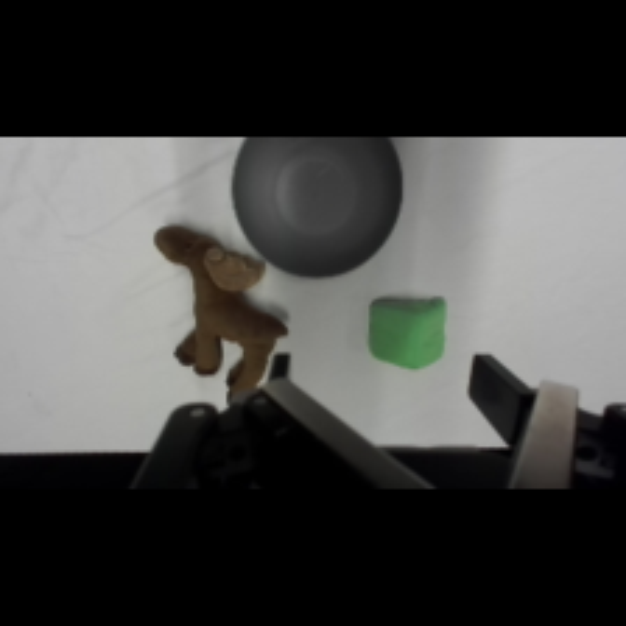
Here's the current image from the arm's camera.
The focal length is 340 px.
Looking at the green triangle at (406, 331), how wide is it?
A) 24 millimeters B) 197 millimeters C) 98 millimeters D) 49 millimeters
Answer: C
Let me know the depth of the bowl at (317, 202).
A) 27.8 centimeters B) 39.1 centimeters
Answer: B
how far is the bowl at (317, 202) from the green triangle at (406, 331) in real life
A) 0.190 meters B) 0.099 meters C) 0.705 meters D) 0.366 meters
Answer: A
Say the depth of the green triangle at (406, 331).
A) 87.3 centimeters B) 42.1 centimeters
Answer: B
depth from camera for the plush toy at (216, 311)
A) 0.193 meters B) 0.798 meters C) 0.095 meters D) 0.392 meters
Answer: D
